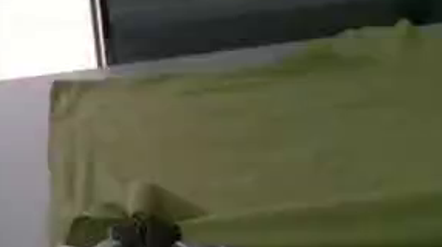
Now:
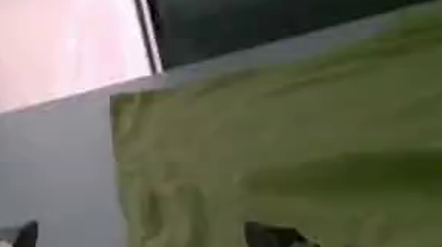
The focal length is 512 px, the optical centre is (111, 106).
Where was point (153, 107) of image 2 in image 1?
[88, 96]
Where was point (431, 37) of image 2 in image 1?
[322, 66]
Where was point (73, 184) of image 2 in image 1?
[9, 149]
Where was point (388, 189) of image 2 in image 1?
[256, 171]
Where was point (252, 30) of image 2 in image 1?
[196, 47]
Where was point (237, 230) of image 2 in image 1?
[136, 191]
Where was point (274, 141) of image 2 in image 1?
[180, 130]
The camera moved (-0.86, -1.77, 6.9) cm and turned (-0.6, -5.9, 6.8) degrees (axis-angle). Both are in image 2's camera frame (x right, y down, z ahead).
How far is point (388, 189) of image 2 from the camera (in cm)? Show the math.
Same point in image 1: (256, 171)
Lens distortion: small
With the camera's turn undone = (256, 171) rotated by (0.6, 5.9, -6.8) degrees = (321, 146)
Parallax in x = 321 − 388 = -67 px
Pixels from centre = 321 − 111 = 210 px
Depth = (focal length × move right − pixels from centre × move ahead) ÷ parallax = (512 × (-0.86) − 210 × 6.9) ÷ (-67) = (-440.32 − 1449) ÷ (-67) = -1889.32 ÷ (-67) = 28.2 cm
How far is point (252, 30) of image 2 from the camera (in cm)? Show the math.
Same point in image 1: (196, 47)
Lens distortion: small
With the camera's turn undone = (196, 47) rotated by (0.6, 5.9, -6.8) degrees = (243, 27)
Parallax in x = 243 − 252 = -9 px, too small to triangulate
Depth ≈ 141.7 cm
